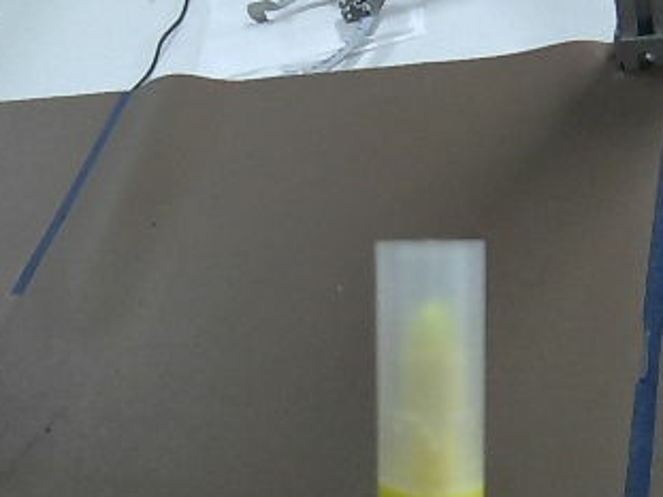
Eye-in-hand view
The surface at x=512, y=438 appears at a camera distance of 45 centimetres.
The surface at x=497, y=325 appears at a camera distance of 50 centimetres.
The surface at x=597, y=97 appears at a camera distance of 58 centimetres.
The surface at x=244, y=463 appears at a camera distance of 49 centimetres.
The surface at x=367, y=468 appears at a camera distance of 47 centimetres.
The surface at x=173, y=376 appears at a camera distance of 55 centimetres.
